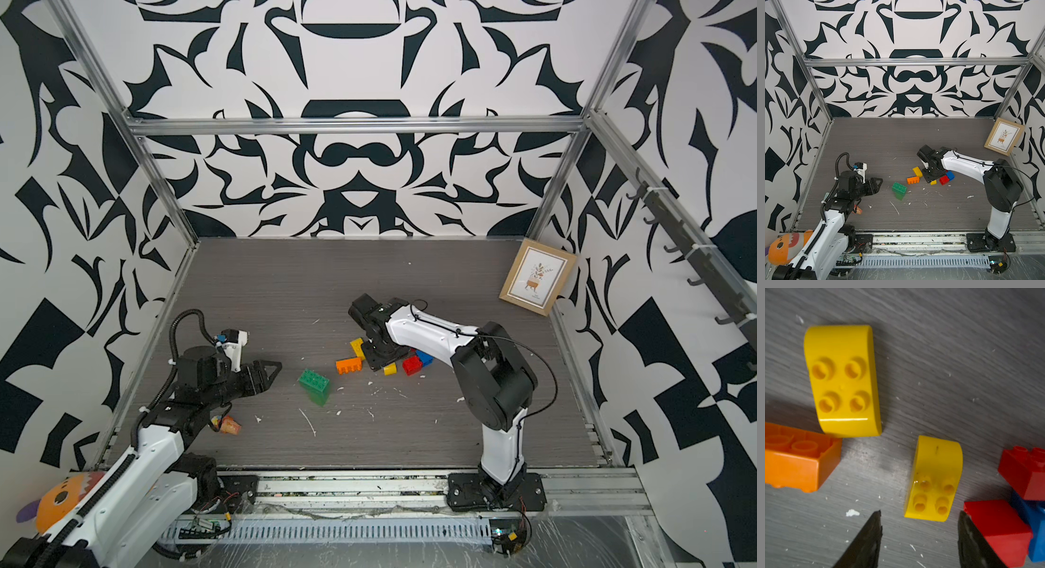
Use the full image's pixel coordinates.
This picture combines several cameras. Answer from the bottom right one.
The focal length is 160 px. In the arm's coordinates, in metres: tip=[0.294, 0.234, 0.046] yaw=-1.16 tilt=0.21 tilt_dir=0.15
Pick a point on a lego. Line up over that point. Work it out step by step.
Lego: at (934, 480)
Where the gripper would land: (922, 502)
Gap right in the image ≈ 0.008 m
Gap up in the image ≈ 0.015 m
Image right, in the arm's axes = (cos(yaw), sin(yaw)) = (cos(-1.16), sin(-1.16)) = (0.399, -0.917)
Image up, in the arm's axes = (-sin(yaw), cos(yaw)) = (0.917, 0.399)
Move = gap right · image right + gap up · image up = 0.008 · (0.399, -0.917) + 0.015 · (0.917, 0.399) = (0.017, -0.001) m
Goal = tip + move = (0.294, 0.234) + (0.017, -0.001) = (0.311, 0.233) m
Distance to move = √(0.017² + (-0.001)²) = 0.017 m
Already lined up (within 0.02 m)? 0.017 < 0.02, so yes
